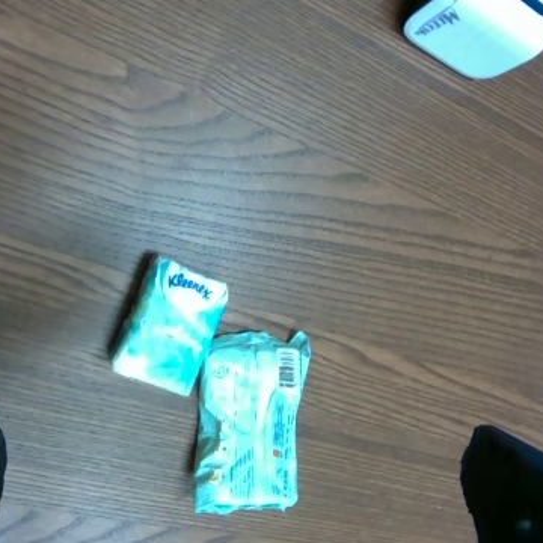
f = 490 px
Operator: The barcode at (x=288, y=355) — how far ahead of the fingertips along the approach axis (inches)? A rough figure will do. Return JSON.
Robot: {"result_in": 8}
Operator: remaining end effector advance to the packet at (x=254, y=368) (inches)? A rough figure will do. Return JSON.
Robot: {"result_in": 8}
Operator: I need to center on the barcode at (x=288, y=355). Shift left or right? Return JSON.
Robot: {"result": "right"}
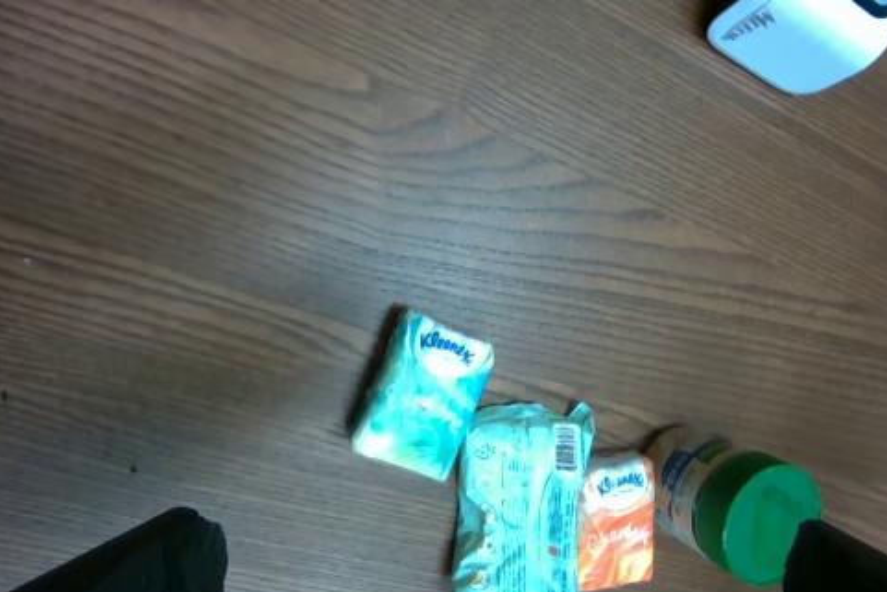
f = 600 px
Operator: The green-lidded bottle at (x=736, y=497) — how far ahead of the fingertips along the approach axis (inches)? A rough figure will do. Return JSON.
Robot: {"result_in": 6}
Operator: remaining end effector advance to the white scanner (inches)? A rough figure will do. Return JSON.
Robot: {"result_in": 12}
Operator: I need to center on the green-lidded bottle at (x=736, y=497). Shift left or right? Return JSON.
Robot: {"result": "right"}
